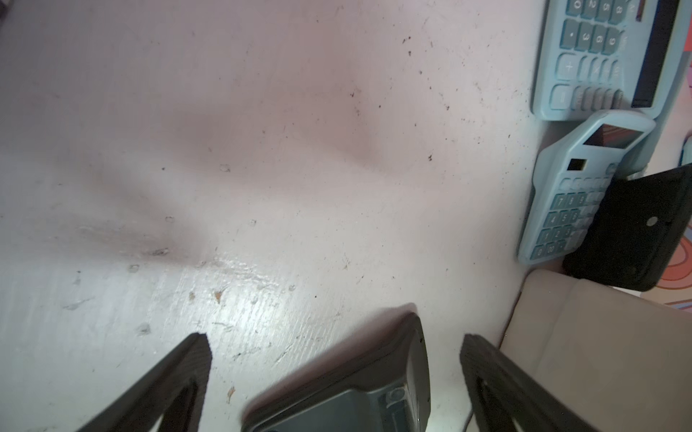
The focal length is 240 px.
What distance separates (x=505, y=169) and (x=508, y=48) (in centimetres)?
8.8

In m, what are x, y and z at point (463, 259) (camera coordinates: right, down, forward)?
(0.102, 0.038, 0.213)

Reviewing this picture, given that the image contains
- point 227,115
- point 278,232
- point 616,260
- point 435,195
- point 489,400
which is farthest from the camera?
point 616,260

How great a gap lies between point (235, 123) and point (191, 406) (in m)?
0.106

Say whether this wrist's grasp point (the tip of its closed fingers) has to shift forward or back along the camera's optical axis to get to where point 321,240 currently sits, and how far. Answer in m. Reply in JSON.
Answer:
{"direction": "forward", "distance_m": 0.055}

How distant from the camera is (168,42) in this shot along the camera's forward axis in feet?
0.322

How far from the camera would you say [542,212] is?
0.227 m

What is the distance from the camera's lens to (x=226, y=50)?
0.107 meters

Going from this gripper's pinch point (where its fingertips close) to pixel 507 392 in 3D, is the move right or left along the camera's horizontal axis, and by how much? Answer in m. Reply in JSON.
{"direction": "right", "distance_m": 0.049}

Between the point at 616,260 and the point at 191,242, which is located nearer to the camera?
the point at 191,242

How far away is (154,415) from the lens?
62 millimetres

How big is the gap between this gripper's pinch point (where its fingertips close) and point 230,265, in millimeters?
75

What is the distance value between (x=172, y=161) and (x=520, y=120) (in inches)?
10.07

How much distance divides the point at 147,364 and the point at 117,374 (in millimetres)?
12

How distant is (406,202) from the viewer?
6.74 inches

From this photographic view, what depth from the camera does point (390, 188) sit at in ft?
0.536

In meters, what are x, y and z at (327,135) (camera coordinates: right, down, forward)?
(-0.011, -0.041, 0.137)

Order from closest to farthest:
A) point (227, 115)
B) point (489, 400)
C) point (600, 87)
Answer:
point (489, 400) < point (227, 115) < point (600, 87)

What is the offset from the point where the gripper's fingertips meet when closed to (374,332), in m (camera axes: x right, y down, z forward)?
(0.021, 0.037, 0.092)

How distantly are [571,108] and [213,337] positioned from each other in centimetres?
31.6

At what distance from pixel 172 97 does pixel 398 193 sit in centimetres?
13.2

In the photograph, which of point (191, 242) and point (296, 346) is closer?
point (191, 242)

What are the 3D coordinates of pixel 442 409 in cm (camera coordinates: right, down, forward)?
(10.2, 19.7, 25.8)

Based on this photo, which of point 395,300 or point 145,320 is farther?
point 395,300

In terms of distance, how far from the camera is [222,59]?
107mm

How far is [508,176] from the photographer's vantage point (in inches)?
8.58

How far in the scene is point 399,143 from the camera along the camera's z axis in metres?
0.158
